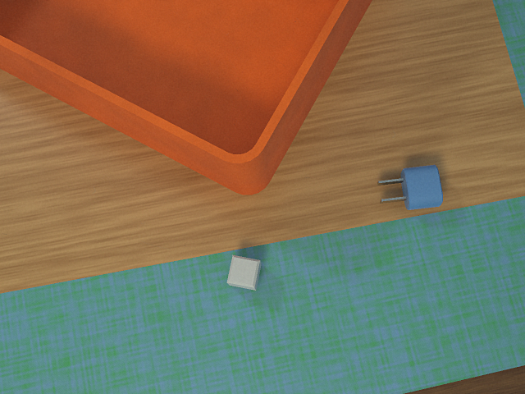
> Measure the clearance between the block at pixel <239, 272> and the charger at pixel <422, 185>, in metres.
0.090 metres
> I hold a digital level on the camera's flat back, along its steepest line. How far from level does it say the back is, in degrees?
15 deg
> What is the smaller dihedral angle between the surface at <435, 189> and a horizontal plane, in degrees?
1 deg
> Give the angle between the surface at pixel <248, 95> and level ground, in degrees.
0 deg
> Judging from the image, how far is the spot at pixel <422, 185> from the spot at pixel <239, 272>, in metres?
0.133 metres
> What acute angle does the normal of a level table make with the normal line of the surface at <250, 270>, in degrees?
1 deg
